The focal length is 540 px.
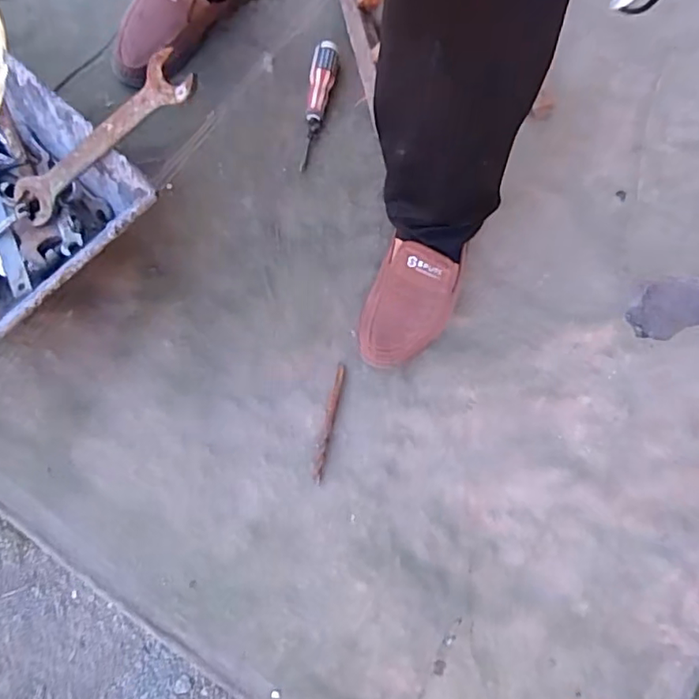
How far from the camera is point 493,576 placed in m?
0.592

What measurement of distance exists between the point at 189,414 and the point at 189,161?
0.328 meters

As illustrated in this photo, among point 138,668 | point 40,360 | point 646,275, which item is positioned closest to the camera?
point 138,668

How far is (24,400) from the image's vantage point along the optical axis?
61.1 cm

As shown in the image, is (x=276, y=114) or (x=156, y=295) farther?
(x=276, y=114)

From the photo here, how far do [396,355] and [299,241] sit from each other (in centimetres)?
19.9

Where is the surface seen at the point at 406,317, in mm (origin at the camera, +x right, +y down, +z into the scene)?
(66, -38, 632)

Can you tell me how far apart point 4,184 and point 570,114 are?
29.34 inches

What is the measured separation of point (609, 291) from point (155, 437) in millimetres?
587

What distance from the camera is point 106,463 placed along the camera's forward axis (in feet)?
2.011

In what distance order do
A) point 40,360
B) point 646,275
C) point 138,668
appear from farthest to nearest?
point 646,275 > point 40,360 > point 138,668

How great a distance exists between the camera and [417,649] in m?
0.566

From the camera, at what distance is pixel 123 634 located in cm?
57.4

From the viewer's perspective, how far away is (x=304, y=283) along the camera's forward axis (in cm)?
68.5

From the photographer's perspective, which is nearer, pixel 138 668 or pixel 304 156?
pixel 138 668

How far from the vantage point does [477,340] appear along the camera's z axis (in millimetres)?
672

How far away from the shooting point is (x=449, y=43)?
1.227 feet

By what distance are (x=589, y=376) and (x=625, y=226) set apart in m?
0.219

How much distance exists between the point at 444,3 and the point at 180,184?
0.440 metres

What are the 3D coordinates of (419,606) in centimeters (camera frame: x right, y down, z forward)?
(7.5, 27.6, 57.9)

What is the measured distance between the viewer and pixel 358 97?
29.49 inches

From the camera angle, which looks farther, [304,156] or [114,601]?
[304,156]

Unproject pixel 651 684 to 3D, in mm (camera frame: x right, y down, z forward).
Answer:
(315, 350, 563)
